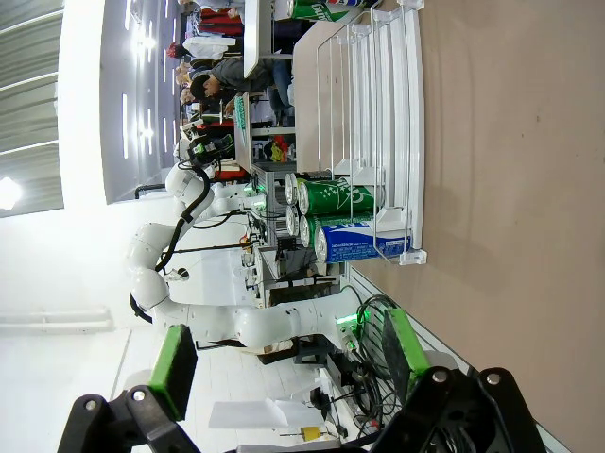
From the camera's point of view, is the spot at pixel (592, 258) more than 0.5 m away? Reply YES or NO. NO
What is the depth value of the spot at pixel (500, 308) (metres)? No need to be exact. Somewhere near 0.33 m.
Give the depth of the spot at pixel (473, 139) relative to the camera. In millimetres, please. 343 mm.
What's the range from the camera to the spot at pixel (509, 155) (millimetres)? It's 295 mm away.
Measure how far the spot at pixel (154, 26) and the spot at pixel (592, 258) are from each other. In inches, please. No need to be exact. They're about 305 in apart.
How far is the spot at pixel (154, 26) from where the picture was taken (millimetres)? It's roughly 5650 mm from the lens.
